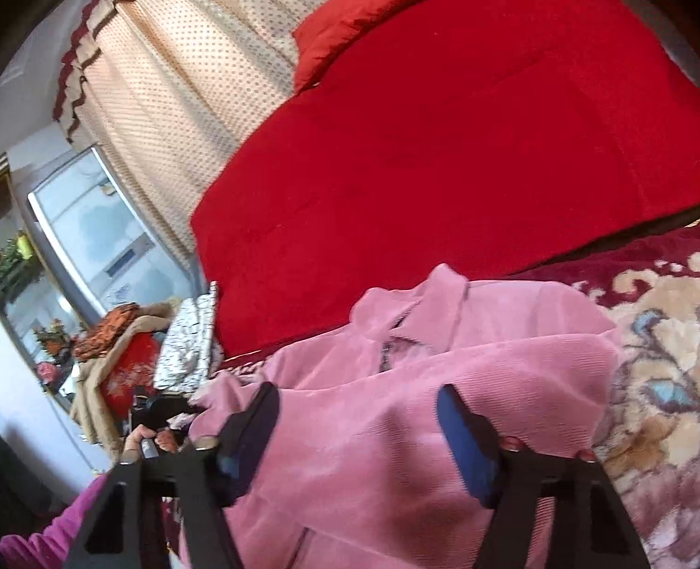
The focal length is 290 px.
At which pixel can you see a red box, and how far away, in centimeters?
(128, 368), 66.9 centimeters

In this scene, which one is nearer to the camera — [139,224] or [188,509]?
[188,509]

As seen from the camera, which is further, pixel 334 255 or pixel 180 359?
pixel 180 359

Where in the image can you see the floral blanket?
[664,378]

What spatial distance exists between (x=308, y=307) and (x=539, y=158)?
46.2 centimetres

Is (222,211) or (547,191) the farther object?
(222,211)

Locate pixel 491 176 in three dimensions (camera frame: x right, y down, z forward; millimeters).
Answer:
(182, -144, 318)

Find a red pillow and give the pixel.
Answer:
(350, 25)

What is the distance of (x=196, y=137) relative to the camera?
866 millimetres

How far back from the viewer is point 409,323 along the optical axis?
267 millimetres

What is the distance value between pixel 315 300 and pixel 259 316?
0.636ft

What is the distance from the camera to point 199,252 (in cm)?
87.8

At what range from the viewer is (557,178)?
10.19 inches

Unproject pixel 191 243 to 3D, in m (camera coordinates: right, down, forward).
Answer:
(-0.755, -0.209, 1.203)

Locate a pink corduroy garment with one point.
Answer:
(400, 423)

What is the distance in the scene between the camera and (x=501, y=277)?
0.317 meters

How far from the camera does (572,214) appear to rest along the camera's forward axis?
0.826ft

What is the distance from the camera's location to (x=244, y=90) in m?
0.721

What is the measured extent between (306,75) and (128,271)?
45.01 inches

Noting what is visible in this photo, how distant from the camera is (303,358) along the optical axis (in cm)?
37.8

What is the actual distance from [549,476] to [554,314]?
0.147 meters
